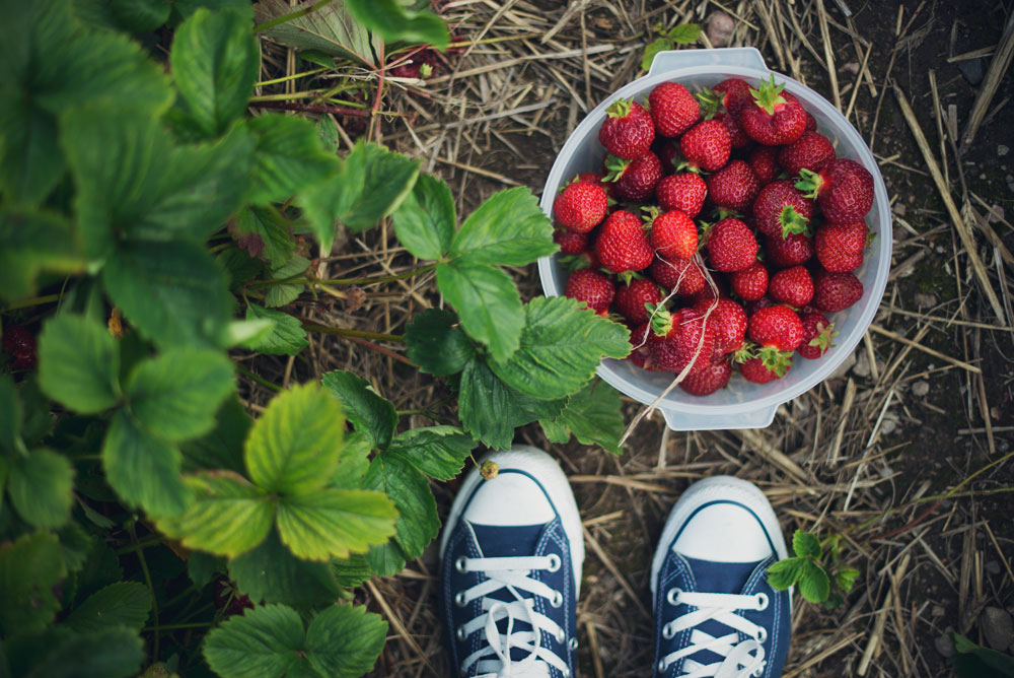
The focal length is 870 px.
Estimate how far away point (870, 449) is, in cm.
66.1
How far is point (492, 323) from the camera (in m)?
0.429
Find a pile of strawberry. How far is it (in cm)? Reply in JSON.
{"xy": [726, 256], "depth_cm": 54.7}
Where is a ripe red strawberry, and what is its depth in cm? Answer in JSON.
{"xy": [840, 190], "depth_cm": 53.3}
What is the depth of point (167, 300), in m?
0.354
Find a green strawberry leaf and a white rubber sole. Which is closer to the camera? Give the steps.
Green strawberry leaf: pixel (561, 348), depth ≈ 47.7 cm
White rubber sole: pixel (545, 479), depth ≈ 64.5 cm
Comparison: 47.7 < 64.5
Closer to the camera: green strawberry leaf
